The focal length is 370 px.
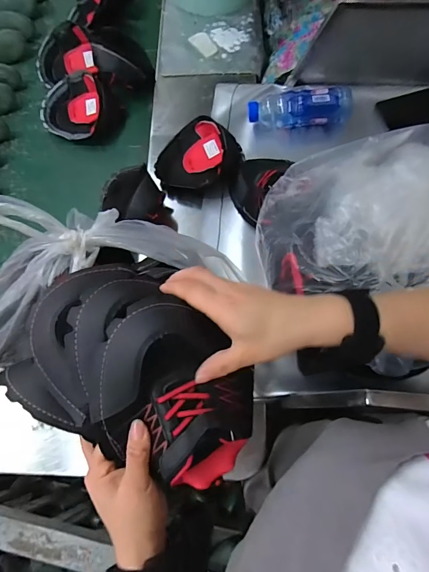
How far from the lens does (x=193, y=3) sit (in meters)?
0.980

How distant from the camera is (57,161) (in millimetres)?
879

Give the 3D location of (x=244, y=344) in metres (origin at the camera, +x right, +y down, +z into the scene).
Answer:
(0.026, 0.050, 0.310)

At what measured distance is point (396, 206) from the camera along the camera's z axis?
43.5cm

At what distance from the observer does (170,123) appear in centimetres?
86.1

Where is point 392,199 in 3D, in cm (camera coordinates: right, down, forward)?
(21.5, -10.4, 44.1)

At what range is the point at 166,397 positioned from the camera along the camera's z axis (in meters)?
0.324

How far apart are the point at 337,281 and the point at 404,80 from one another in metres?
0.660

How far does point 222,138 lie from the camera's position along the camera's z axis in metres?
0.733

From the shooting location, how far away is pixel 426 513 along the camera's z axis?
0.623ft

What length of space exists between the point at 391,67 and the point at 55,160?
80.2 cm

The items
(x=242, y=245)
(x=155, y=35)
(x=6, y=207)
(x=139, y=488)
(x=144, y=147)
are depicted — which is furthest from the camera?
(x=155, y=35)

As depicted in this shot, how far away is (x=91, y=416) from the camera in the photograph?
1.034 feet

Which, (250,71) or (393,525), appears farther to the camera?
(250,71)

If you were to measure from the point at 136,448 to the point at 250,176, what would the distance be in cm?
56.7

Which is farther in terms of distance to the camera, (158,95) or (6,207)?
(158,95)

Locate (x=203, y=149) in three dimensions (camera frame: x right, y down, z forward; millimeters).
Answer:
(-24, -287, 774)

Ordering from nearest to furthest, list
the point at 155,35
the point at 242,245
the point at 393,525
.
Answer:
the point at 393,525 → the point at 242,245 → the point at 155,35

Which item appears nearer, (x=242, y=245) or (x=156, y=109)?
(x=242, y=245)

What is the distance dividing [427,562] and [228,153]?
711 millimetres

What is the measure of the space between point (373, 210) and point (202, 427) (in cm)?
32.9

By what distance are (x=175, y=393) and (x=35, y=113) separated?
0.890 meters

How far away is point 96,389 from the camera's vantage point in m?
0.313
